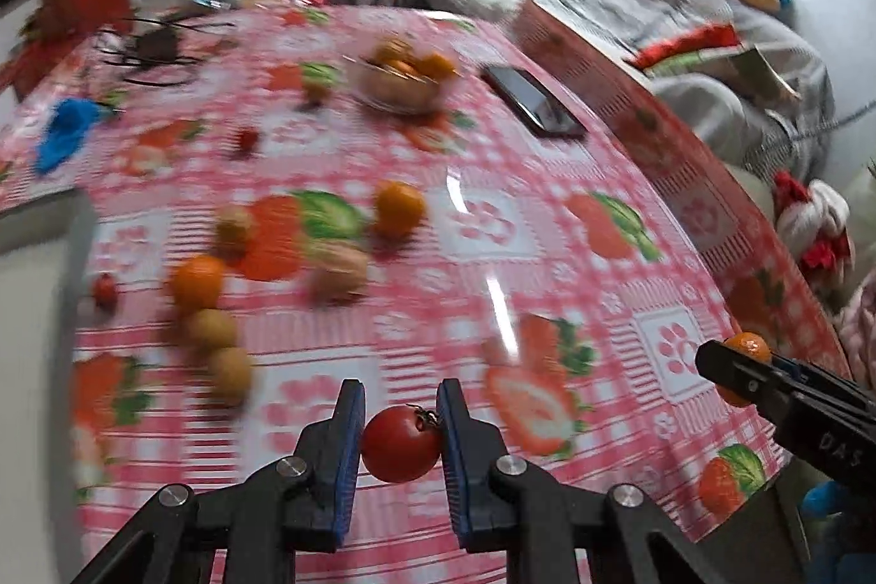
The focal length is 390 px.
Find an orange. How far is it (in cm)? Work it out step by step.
Location: (399, 202)
Edges: (400, 182), (400, 239)
Span in pixels = 239 - 182 = 57 px
Physical span ~ 3.5 cm
Depth = focal length * physical span / span in pixels = 390 * 3.5 / 57 = 23.9 cm
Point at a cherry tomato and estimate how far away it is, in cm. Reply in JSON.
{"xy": [402, 435], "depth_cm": 10.3}
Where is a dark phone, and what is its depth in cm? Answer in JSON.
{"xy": [523, 92], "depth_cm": 39.6}
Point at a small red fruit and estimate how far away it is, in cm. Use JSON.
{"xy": [105, 288], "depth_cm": 18.3}
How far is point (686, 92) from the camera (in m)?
0.602
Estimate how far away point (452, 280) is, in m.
0.236
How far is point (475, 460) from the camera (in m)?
0.080
